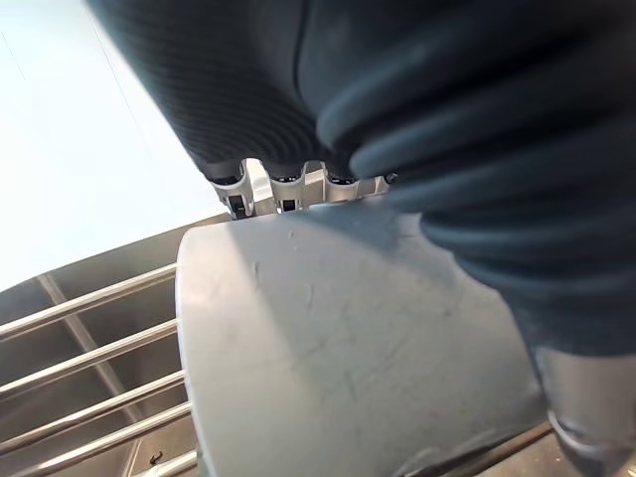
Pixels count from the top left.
<question>What's the distance to the cup at column 337, row 358 from the camera position, in centimeters?</question>
<answer>~7 cm</answer>
<question>What's the distance to the surface at column 304, row 120 from the camera position, in centimeters?</question>
<answer>~7 cm</answer>
<question>What's the distance to the surface at column 589, row 94 from the camera position, in centimeters?</question>
<answer>~4 cm</answer>
<question>What's the distance to the surface at column 541, row 104 from the camera position, in centimeters?</question>
<answer>~4 cm</answer>
<question>What's the distance to the surface at column 580, row 358 from the camera position, in centimeters?</question>
<answer>~6 cm</answer>
<question>What's the distance to the surface at column 301, row 68 from the camera position, in centimeters?</question>
<answer>~5 cm</answer>
<question>How distant is the cup at column 337, row 358 from the surface at column 304, row 120, in centimeters?</question>
<answer>~6 cm</answer>
<question>Range to the surface at column 181, row 270, in centimeters?</question>
<answer>~8 cm</answer>
